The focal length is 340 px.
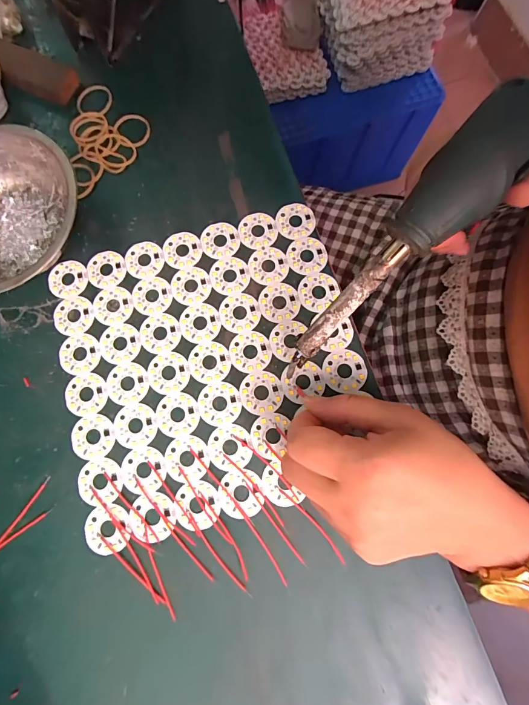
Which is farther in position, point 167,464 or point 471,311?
point 471,311

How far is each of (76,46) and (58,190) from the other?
15.3 cm

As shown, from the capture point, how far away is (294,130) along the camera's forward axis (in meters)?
0.845

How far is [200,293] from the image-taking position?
0.257 m

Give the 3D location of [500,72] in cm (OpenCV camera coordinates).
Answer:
(81.9, -99.4, 126.3)

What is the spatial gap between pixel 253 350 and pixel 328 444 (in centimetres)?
9.1

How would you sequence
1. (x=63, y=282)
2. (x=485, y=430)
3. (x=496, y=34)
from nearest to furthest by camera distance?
(x=63, y=282) → (x=485, y=430) → (x=496, y=34)

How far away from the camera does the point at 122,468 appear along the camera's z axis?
0.231m

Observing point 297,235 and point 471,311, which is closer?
point 297,235

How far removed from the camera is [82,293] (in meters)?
0.252

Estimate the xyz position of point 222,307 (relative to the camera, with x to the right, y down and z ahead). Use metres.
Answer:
(-0.034, -0.035, 0.256)

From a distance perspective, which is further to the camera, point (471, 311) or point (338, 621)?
point (471, 311)

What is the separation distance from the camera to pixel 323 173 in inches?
39.84

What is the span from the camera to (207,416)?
0.241m

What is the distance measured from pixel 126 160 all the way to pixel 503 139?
258 millimetres

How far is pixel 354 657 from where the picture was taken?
22.0 centimetres

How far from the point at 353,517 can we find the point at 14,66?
427mm

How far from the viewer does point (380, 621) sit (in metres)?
0.225

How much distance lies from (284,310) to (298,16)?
94.3 cm

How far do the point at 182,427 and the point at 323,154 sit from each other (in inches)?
36.96

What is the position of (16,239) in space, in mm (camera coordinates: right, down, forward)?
(-199, -90, 252)

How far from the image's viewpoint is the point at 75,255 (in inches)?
10.12

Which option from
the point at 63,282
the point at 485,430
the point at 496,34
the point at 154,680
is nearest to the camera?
the point at 154,680
